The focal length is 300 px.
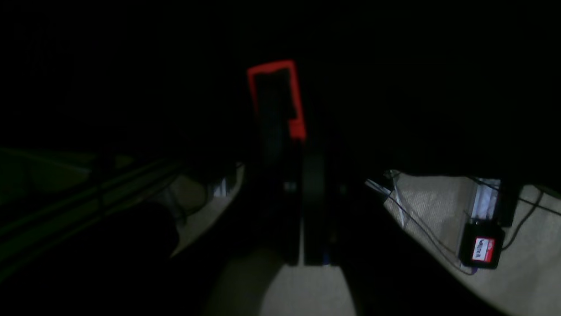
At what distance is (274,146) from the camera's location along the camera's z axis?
0.160 m

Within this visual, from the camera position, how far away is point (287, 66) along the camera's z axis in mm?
178

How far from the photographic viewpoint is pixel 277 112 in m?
0.164

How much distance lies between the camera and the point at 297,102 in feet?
0.600

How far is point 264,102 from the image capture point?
0.165 metres

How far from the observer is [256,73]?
0.590ft
